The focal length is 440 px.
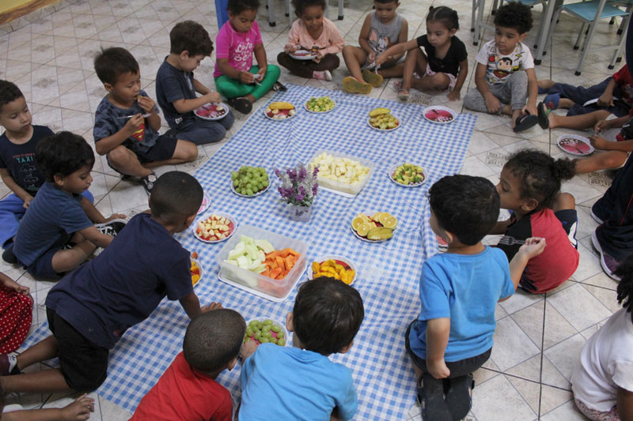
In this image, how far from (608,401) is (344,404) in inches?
43.4

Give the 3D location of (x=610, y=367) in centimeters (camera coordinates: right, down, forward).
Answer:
(111, 60, 166)

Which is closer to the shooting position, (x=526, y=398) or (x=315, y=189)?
(x=526, y=398)

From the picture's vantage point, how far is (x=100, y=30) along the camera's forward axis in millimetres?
5277

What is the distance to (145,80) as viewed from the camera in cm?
424

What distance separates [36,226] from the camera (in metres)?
2.21

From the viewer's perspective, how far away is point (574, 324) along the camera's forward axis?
7.38 feet

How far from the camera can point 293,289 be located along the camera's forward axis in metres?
2.36

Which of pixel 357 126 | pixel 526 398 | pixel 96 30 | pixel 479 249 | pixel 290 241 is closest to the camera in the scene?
pixel 479 249

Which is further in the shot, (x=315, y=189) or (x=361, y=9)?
(x=361, y=9)

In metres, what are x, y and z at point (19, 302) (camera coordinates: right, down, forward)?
(-1.45, 0.45, 2.14)

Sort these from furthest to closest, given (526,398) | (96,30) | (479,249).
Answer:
(96,30) → (526,398) → (479,249)

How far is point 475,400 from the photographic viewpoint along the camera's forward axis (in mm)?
1960

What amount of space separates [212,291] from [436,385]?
4.05ft

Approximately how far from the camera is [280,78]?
435 cm

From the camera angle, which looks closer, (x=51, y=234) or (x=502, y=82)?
(x=51, y=234)

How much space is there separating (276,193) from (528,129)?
84.7 inches

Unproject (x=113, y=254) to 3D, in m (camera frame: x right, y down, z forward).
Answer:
(-0.83, 0.18, 1.79)

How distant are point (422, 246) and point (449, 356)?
0.92 m

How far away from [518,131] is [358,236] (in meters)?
1.83

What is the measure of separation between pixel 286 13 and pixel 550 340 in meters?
4.80

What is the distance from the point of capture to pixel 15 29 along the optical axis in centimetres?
532

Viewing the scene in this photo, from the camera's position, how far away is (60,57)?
473 cm
